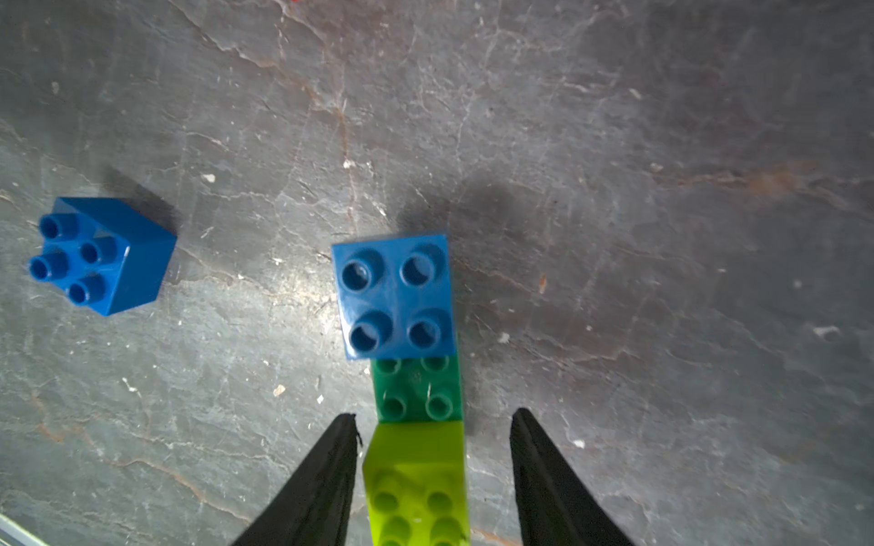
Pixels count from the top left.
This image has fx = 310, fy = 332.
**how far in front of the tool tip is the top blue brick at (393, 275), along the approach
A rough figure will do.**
9mm

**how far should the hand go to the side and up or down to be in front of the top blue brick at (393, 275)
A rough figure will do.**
11mm left and 49mm up

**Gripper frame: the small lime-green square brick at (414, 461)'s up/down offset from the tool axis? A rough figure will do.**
4mm down

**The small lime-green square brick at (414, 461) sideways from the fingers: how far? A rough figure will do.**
5mm left

